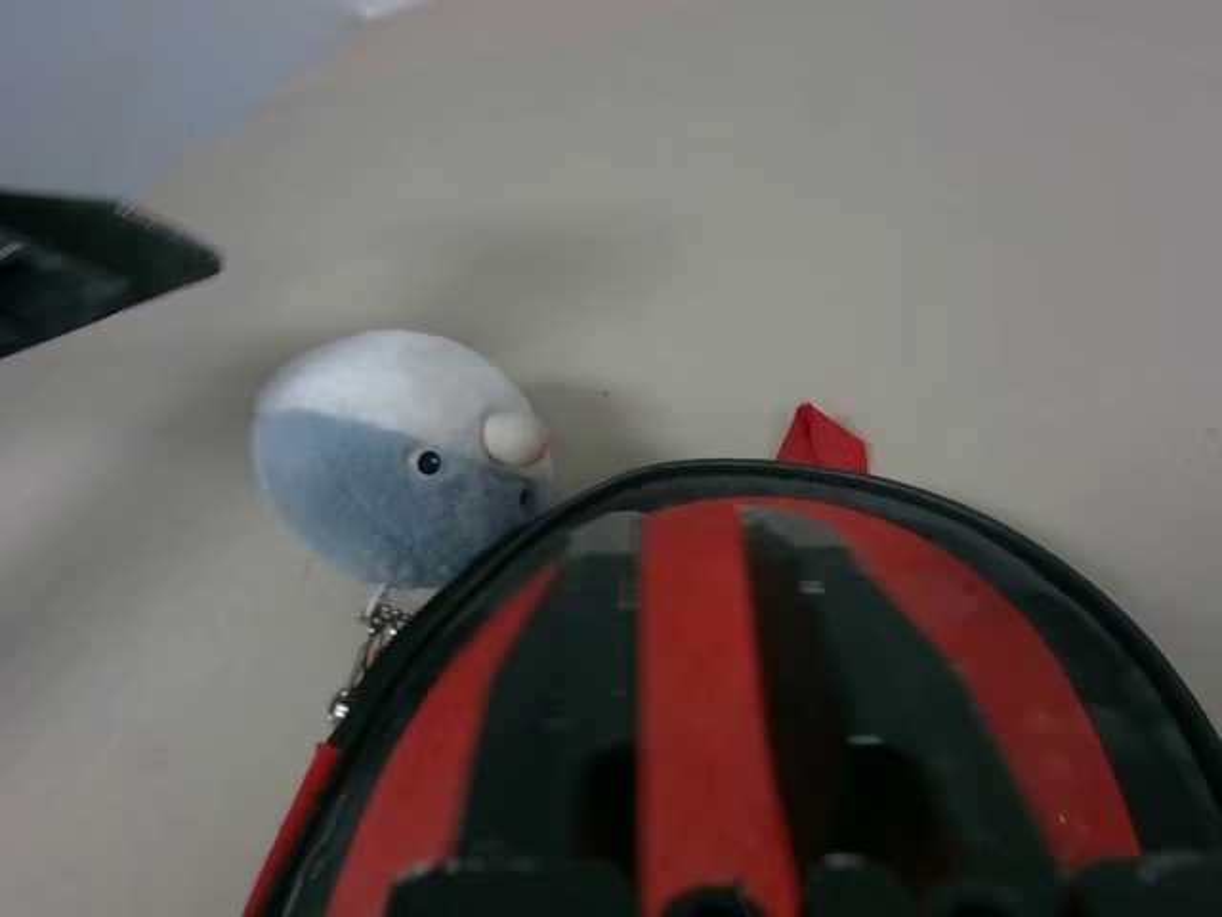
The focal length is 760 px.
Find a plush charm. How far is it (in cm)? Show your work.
Position in the image: (392, 459)
Endpoints: (292, 528), (503, 373)
Size in pixels = √((503 − 292)² + (528 − 373)²) = 262 px
Physical size ≈ 6.4 cm
Depth = focal length × physical size / size in pixels = 760 × 6.4 / 262 = 18.6 cm
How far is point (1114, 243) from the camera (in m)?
0.21
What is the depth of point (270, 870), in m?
0.14
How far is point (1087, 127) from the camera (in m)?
0.25
